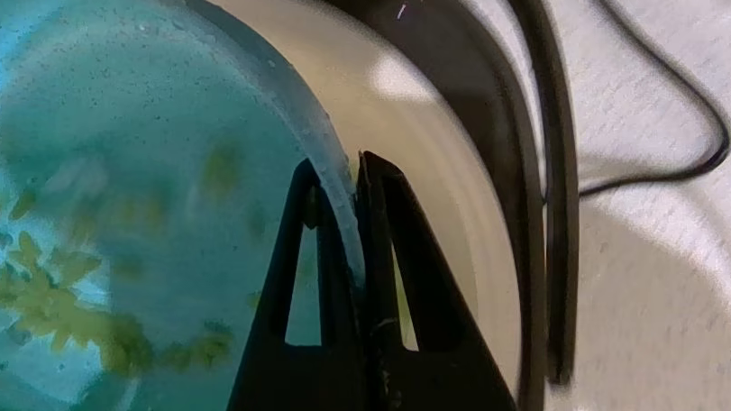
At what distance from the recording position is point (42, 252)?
14.5 centimetres

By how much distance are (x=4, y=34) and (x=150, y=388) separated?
9.4cm

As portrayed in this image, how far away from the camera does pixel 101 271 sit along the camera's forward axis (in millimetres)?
147

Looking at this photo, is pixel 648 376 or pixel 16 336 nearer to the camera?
pixel 16 336

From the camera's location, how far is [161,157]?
142 millimetres

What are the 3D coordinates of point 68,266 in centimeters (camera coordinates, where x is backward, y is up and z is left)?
(-14.6, -1.6, 7.9)

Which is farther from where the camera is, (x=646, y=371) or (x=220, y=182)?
(x=646, y=371)

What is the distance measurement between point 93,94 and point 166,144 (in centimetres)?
2.1

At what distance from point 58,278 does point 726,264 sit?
349mm

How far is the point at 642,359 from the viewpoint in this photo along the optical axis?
1.125 ft

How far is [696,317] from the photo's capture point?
347mm

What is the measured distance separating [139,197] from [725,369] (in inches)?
13.19

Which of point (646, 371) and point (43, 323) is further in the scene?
point (646, 371)

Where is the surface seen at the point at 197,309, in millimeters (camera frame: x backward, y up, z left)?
(-148, -27, 44)

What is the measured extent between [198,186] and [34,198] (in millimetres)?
45

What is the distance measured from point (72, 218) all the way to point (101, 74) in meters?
0.040

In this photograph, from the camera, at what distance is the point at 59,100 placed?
134 mm

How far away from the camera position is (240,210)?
0.478ft

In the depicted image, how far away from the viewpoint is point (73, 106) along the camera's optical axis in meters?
0.136

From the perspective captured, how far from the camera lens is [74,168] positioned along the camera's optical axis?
143 mm

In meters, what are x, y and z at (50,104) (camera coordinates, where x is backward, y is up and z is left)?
(-0.134, 0.025, 0.078)
